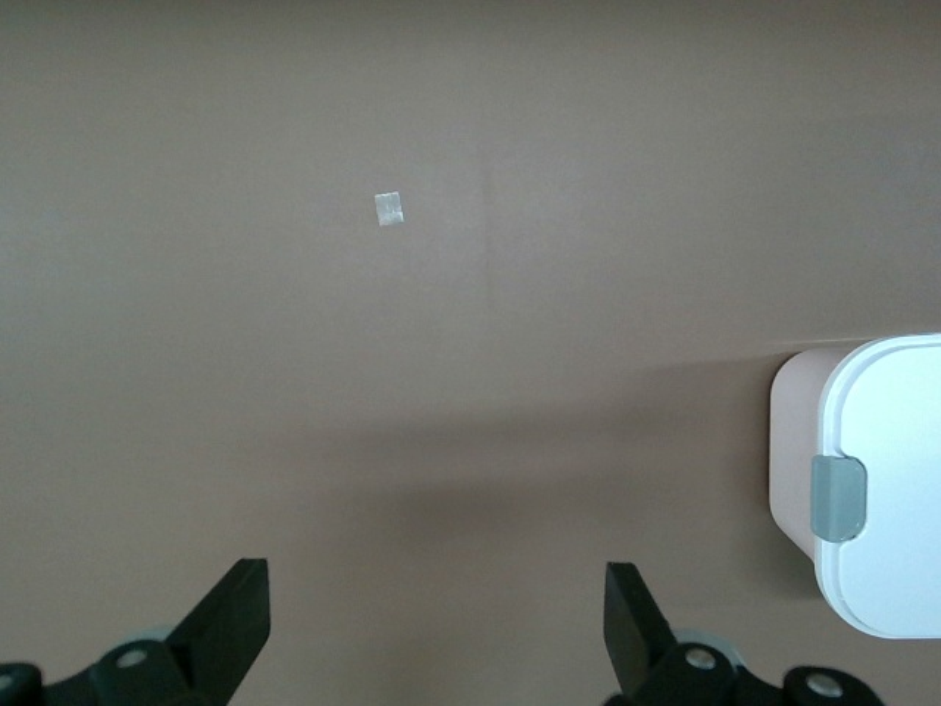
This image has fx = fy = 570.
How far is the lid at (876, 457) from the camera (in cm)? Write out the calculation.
Physical size ≈ 22.7 cm
Endpoints: (876, 341), (876, 634)
Size in pixels = 634 − 341 = 293 px
Distance = focal length × physical size / size in pixels = 570 × 22.7 / 293 = 44.2 cm
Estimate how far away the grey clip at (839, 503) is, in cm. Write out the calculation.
Physical size ≈ 6.4 cm
Endpoints: (839, 458), (839, 542)
Size in pixels = 542 − 458 = 84 px
Distance = focal length × physical size / size in pixels = 570 × 6.4 / 84 = 43.4 cm
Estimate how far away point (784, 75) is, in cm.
53.3
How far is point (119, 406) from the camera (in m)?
0.574
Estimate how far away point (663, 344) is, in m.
0.563
